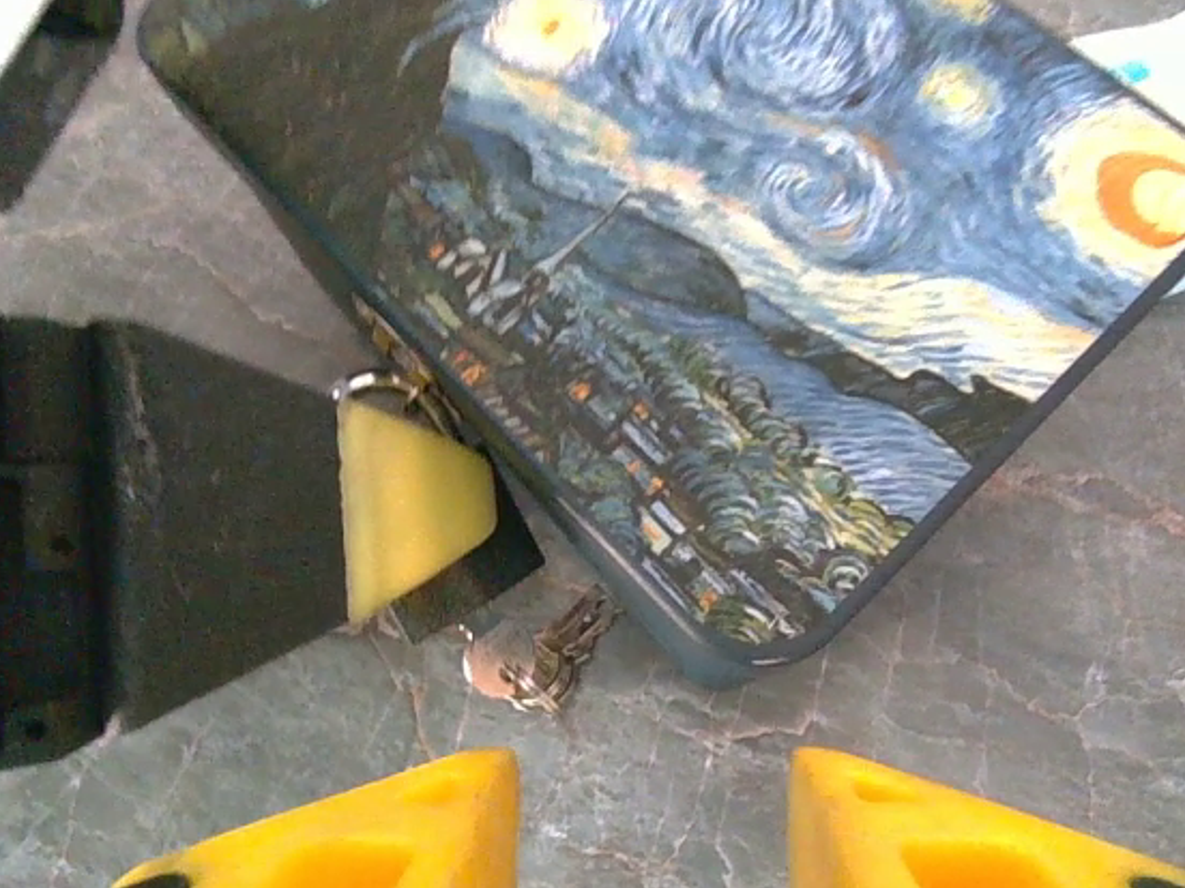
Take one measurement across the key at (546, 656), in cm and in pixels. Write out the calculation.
Actual size: about 3.1 cm
Opposite edges: (464, 674), (592, 647)
Apparent size = sqrt((592 - 464)^2 + (674 - 647)^2) = 131 px
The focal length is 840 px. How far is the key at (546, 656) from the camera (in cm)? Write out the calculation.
Depth = focal length * actual size / apparent size = 840 * 3.1 / 131 = 19.9 cm
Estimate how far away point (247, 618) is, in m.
0.12
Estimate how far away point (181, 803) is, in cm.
18.8
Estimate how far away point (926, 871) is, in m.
0.07
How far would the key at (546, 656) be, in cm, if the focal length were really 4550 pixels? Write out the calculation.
Depth = focal length * actual size / apparent size = 4550 * 3.1 / 131 = 107.7 cm
